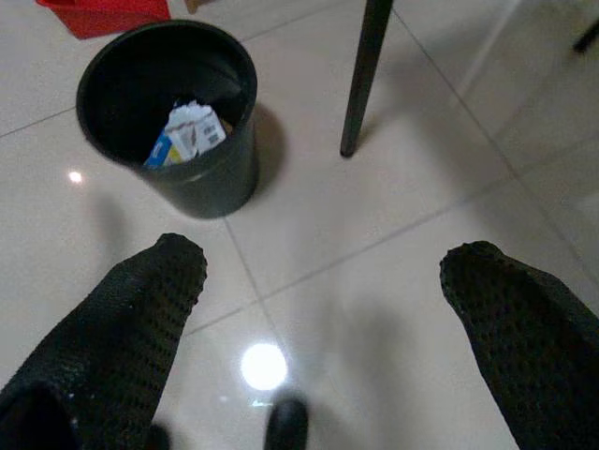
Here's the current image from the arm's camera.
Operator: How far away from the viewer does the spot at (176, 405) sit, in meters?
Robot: 0.631 meters
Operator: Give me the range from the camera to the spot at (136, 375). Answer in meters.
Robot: 0.067 meters
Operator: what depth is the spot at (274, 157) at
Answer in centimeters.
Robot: 75.8 centimeters
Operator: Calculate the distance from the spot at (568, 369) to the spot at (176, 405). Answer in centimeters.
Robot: 68.3 centimeters
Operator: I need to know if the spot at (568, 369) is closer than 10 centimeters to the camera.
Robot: yes
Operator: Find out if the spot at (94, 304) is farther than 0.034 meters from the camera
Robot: yes
